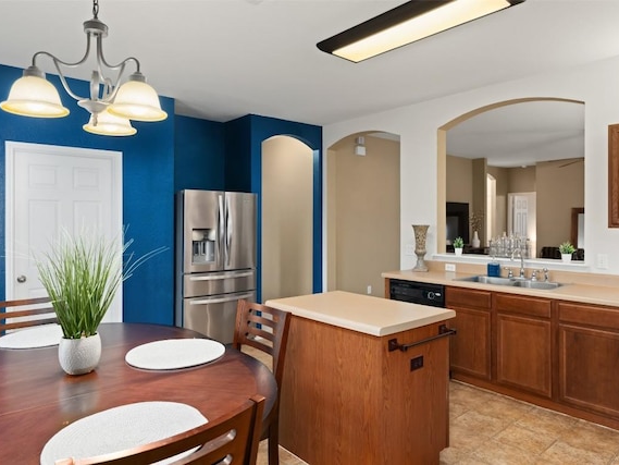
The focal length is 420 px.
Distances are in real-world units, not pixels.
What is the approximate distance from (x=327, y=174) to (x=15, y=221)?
332 cm

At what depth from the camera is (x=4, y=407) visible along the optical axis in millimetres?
1293

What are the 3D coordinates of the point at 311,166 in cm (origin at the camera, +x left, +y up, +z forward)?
(-3, 93, 588)

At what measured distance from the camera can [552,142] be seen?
677cm

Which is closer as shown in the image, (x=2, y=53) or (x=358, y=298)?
(x=358, y=298)

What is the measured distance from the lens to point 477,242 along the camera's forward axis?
826 cm

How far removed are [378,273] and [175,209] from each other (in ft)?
11.5

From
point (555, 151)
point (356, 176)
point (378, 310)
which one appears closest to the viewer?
point (378, 310)

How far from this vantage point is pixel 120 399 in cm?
137

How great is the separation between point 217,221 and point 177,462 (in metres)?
3.63

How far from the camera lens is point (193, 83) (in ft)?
12.2

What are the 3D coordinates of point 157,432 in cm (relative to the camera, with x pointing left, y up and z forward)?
(41, -54, 114)

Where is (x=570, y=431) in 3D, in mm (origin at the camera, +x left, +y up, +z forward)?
(-1642, -1251, 2631)

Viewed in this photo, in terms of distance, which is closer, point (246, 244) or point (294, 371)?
point (294, 371)

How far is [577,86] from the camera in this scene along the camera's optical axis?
325cm

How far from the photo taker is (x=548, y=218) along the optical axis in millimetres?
8501

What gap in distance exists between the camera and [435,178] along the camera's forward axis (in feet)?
13.6

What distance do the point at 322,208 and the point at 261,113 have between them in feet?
4.63

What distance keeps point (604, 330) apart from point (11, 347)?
3256 millimetres

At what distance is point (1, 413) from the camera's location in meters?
1.25

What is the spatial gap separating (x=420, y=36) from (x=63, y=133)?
295 cm

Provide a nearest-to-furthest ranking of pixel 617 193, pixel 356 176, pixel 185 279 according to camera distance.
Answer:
pixel 617 193, pixel 185 279, pixel 356 176

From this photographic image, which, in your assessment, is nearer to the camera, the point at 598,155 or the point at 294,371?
the point at 294,371
